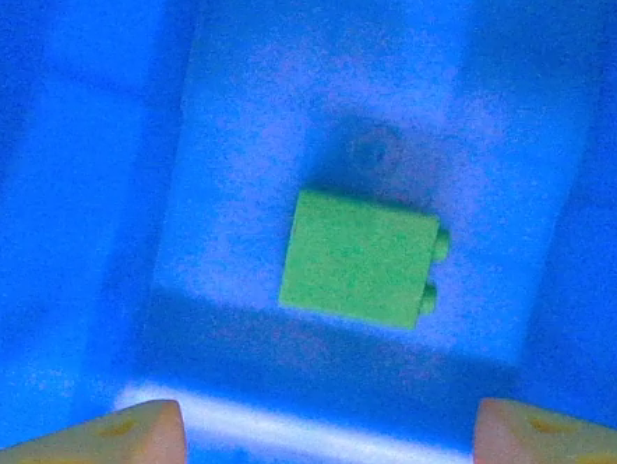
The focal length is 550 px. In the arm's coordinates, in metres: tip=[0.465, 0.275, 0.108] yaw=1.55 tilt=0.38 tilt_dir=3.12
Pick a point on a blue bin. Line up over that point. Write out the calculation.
Blue bin: pixel (120, 67)
Spot straight below the gripper: (327, 307)
Offset right in the picture ≈ -0.045 m
Offset up in the picture ≈ 0.068 m
Picture right, in the arm's axes = (cos(yaw), sin(yaw)) = (cos(1.55), sin(1.55)) = (0.021, 1.000)
Picture up, in the arm's axes = (-sin(yaw), cos(yaw)) = (-1.000, 0.021)
Move = offset right * picture right + offset up * picture up = -0.045 * (0.021, 1.000) + 0.068 * (-1.000, 0.021) = (-0.069, -0.044) m
New position = tip + move = (0.465, 0.275) + (-0.069, -0.044) = (0.396, 0.231) m
Distance to move = sqrt((-0.069)^2 + (-0.044)^2) = 0.082 m
Already lined up (within 0.02 m)? 0.082 >= 0.02, so no
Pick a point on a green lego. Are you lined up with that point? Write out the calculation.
Green lego: pixel (360, 256)
Spot straight below the gripper: (327, 307)
Offset right in the picture ≈ 0.010 m
Offset up in the picture ≈ 0.021 m
Picture right, in the arm's axes = (cos(yaw), sin(yaw)) = (cos(1.55), sin(1.55)) = (0.021, 1.000)
Picture up, in the arm's axes = (-sin(yaw), cos(yaw)) = (-1.000, 0.021)
Move = offset right * picture right + offset up * picture up = 0.010 * (0.021, 1.000) + 0.021 * (-1.000, 0.021) = (-0.021, 0.010) m
New position = tip + move = (0.465, 0.275) + (-0.021, 0.010) = (0.444, 0.285) m
Distance to move = sqrt((-0.021)^2 + 0.010^2) = 0.023 m
Lined up (within 0.02 m)? 0.023 >= 0.02, so no
